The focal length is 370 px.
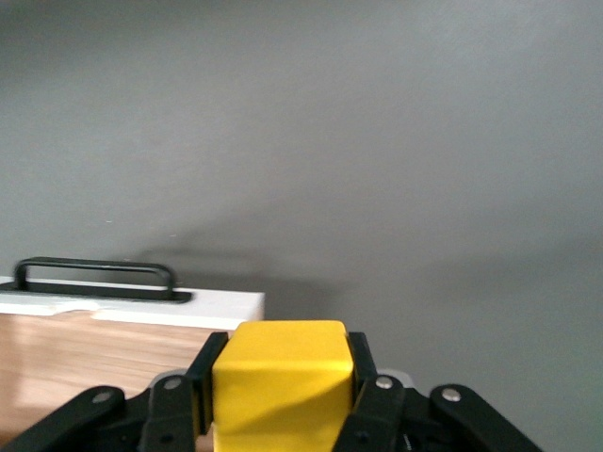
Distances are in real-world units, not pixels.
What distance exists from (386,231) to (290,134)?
0.583 ft

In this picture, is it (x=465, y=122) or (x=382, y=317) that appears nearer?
(x=465, y=122)

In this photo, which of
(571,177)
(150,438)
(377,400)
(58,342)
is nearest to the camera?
(150,438)

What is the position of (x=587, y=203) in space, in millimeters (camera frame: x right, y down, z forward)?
(364, -30, 463)

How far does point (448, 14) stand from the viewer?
0.436m

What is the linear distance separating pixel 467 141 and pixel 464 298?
20.7 centimetres

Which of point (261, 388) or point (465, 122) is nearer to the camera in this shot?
point (261, 388)

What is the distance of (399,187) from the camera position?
1.546ft

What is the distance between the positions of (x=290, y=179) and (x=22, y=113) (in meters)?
0.371

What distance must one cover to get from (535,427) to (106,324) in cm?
59.0

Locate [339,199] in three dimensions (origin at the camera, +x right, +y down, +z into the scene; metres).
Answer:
(0.047, -0.037, 0.478)

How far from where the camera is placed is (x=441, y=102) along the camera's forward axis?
0.452 metres

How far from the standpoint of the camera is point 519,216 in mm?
470

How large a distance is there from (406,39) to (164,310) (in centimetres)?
41.3

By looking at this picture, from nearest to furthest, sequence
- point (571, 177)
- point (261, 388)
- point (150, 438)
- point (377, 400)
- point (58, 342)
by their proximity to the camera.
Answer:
point (150, 438)
point (377, 400)
point (261, 388)
point (58, 342)
point (571, 177)

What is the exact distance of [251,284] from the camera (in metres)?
0.503

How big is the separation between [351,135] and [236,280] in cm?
24.8

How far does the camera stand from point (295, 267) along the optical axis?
1.625 ft

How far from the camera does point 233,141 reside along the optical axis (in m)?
0.473

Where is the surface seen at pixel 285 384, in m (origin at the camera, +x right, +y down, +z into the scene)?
(-0.006, 0.055, 0.127)

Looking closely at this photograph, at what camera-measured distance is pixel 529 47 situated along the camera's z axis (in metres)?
0.437

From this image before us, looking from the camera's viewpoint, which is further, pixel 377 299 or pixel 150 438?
pixel 377 299

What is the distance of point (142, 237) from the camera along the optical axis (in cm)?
50.1
